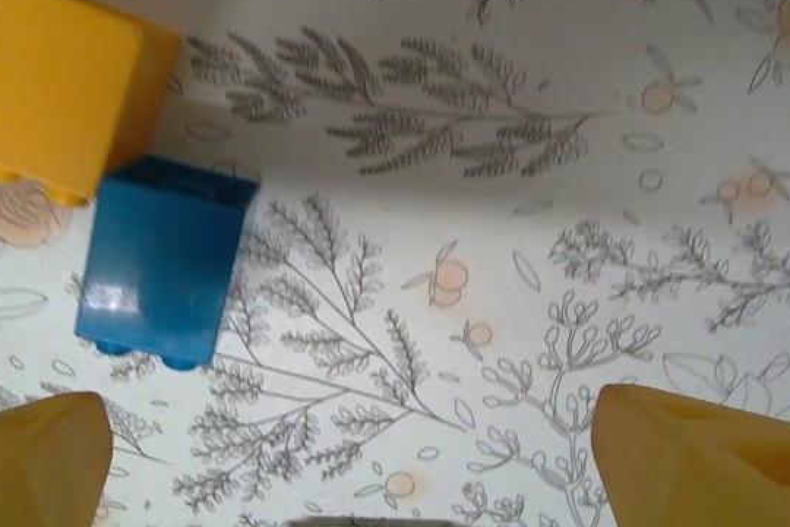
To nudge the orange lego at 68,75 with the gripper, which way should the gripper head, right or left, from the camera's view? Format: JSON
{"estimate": "left"}
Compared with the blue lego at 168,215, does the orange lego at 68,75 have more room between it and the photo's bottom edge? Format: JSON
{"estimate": "yes"}
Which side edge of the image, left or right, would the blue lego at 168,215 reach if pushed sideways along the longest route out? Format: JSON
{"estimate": "right"}
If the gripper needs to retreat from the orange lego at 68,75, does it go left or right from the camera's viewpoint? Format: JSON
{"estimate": "right"}
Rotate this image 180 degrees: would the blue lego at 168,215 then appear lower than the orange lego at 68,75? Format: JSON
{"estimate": "no"}
